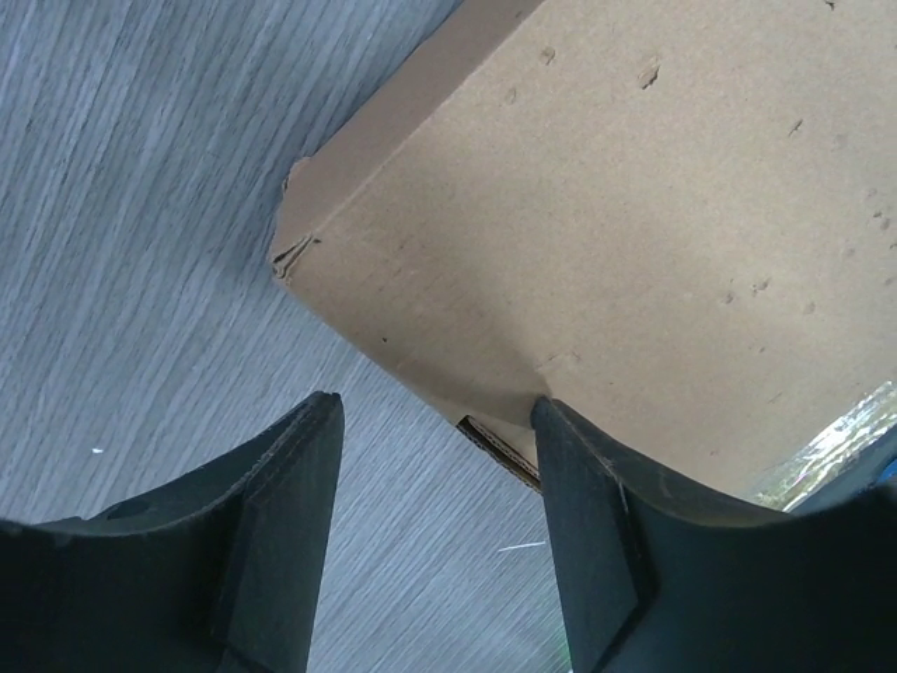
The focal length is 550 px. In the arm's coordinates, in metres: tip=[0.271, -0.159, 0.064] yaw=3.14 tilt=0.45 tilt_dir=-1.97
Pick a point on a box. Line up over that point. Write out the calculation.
Box: at (611, 206)
Going straight down, the gripper lands at: (437, 406)
Error right in the image ≈ 0.038 m
Error up in the image ≈ 0.054 m
Image right, in the arm's axes = (cos(yaw), sin(yaw)) = (cos(3.14), sin(3.14)) = (-1.000, 0.002)
Image up, in the arm's axes = (-sin(yaw), cos(yaw)) = (-0.002, -1.000)
Move = error right × image right + error up × image up = 0.038 × (-1.000, 0.002) + 0.054 × (-0.002, -1.000) = (-0.038, -0.054) m
New position = tip + move = (0.271, -0.159) + (-0.038, -0.054) = (0.233, -0.213) m
Length of the move = √((-0.038)² + (-0.054)²) = 0.066 m
Lined up before the move (within 0.02 m)? 0.066 ≥ 0.02, so no
